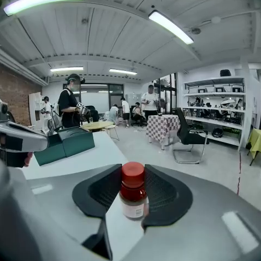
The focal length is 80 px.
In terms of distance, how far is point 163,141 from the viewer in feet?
5.642

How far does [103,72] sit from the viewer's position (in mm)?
3555

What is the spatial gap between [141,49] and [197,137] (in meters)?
2.910

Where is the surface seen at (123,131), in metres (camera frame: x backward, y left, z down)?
(-3.499, 0.314, 0.058)

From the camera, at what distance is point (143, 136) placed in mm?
2889

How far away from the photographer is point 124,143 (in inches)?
93.43

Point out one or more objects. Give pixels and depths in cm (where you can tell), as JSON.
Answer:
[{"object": "small bottle", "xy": [133, 200]}, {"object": "office chair", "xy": [187, 136], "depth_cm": 116.1}, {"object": "checkered table", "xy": [161, 125], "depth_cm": 175.0}]

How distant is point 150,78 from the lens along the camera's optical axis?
4.152 m

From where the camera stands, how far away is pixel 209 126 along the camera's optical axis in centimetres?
212.6

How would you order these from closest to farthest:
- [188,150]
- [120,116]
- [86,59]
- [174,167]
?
[174,167]
[188,150]
[86,59]
[120,116]

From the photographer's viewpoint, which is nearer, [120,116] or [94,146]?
[94,146]

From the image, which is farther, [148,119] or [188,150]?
[148,119]

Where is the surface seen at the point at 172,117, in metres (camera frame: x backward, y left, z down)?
(-1.699, -0.943, -0.281)

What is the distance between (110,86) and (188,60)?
4.082 metres

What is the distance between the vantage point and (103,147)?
0.402 metres

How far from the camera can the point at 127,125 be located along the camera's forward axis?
417.5 cm

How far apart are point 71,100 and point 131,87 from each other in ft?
14.449

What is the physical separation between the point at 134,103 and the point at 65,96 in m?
4.265
